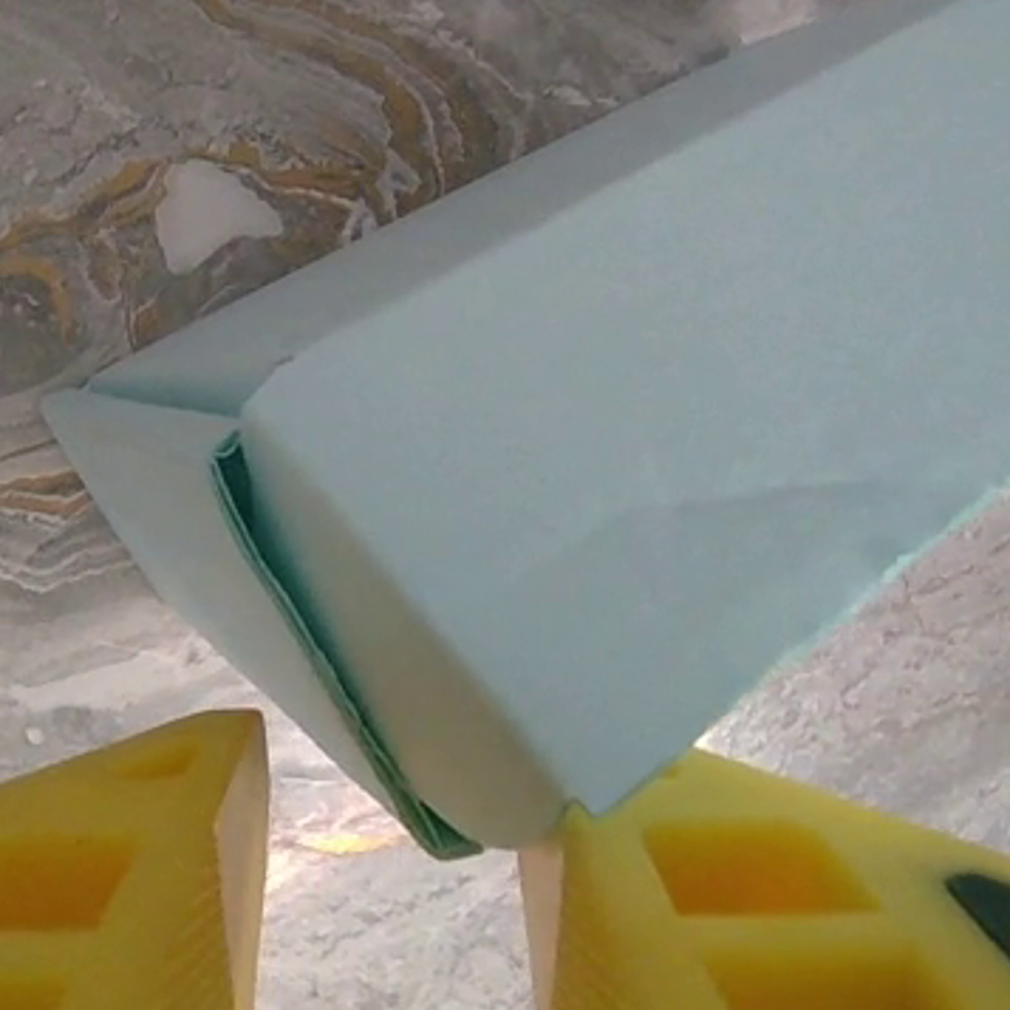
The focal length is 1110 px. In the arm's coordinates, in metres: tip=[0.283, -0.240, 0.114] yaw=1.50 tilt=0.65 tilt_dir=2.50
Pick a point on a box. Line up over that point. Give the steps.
Box: at (728, 383)
Where the gripper would land: (388, 773)
Offset right in the picture ≈ 0.020 m
Offset up in the picture ≈ 0.032 m
Picture right, in the arm's axes = (cos(yaw), sin(yaw)) = (cos(1.50), sin(1.50)) = (0.071, 0.997)
Picture up, in the arm's axes = (-sin(yaw), cos(yaw)) = (-0.997, 0.071)
Move = offset right × picture right + offset up × picture up = 0.020 × (0.071, 0.997) + 0.032 × (-0.997, 0.071) = (-0.030, 0.022) m
New position = tip + move = (0.283, -0.240) + (-0.030, 0.022) = (0.253, -0.218) m
Length of the move = √((-0.030)² + 0.022²) = 0.037 m
Lined up before moving (within 0.02 m)? 0.037 ≥ 0.02, so no
